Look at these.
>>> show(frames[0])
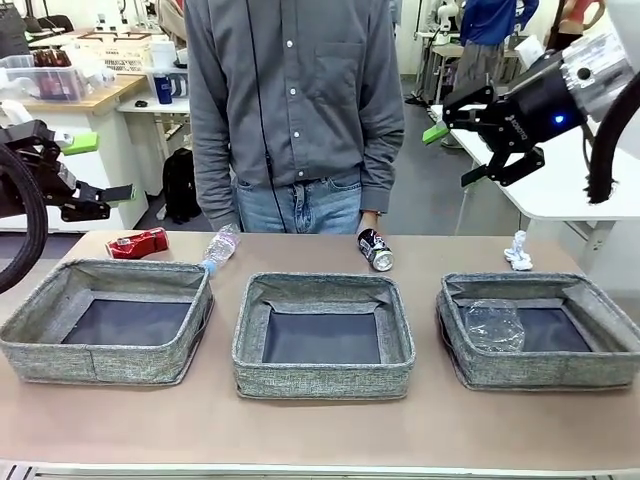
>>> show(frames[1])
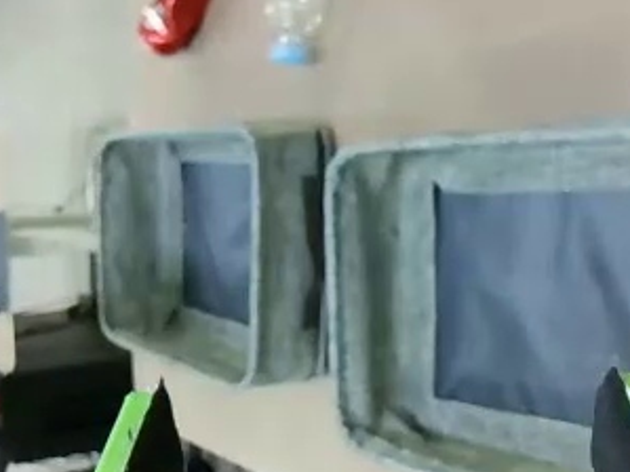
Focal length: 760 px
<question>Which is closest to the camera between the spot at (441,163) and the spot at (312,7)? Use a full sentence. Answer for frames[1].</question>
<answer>Between the spot at (441,163) and the spot at (312,7), the one closer to the camera is the spot at (441,163).</answer>
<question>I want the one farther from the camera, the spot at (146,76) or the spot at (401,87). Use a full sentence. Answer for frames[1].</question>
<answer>In terms of distance to the camera, between the spot at (146,76) and the spot at (401,87) the larger belongs to the spot at (146,76).</answer>
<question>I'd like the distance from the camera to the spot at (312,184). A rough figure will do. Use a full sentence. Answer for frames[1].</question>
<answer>The z-distance from the camera to the spot at (312,184) is 65cm.</answer>
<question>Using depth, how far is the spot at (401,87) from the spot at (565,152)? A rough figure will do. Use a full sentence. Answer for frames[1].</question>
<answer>The 3D distance between the spot at (401,87) and the spot at (565,152) comes to 16cm.</answer>
